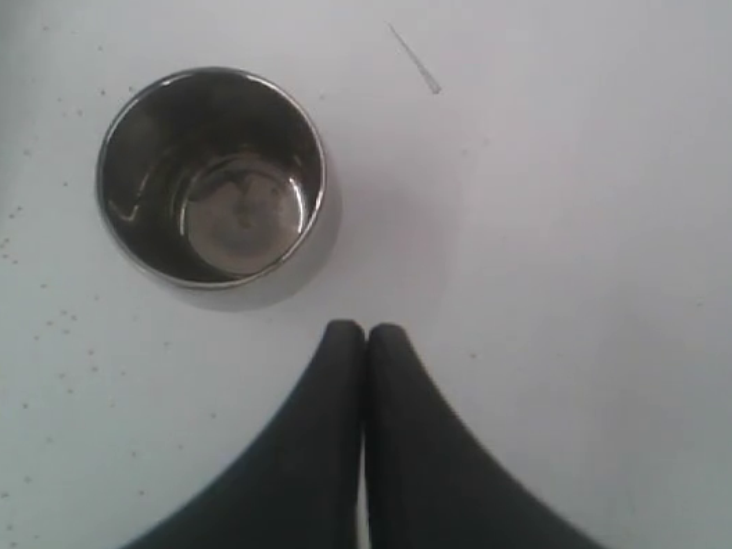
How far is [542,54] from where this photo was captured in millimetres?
303

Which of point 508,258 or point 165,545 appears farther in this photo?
point 508,258

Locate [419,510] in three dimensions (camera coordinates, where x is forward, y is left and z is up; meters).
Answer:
(0.071, -0.005, -0.024)

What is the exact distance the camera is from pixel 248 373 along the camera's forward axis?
27.8 centimetres

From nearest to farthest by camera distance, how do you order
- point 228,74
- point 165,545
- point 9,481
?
1. point 165,545
2. point 228,74
3. point 9,481

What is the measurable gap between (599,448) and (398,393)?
0.678 feet

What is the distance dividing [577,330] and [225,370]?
0.144m

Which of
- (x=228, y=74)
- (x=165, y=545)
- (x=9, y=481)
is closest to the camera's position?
(x=165, y=545)

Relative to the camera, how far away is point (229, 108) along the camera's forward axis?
0.237m

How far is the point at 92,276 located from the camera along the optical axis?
0.283 meters

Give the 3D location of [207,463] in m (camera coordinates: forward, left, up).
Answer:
(0.272, 0.061, -0.073)

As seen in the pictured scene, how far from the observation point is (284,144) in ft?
0.845

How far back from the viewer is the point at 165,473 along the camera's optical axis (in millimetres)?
271

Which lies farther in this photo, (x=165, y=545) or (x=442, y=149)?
(x=442, y=149)

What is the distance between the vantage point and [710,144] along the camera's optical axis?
0.297 m

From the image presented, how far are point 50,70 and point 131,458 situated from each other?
0.555 ft

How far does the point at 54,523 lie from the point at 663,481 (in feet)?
0.764

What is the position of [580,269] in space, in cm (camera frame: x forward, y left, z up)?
(28.7, -9.0, 0.2)

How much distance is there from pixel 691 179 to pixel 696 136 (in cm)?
2.0

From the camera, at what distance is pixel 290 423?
0.289 feet

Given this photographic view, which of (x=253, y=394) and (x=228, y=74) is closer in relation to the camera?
(x=228, y=74)

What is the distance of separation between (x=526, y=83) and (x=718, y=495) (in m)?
0.184

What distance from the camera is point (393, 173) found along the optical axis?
0.960ft
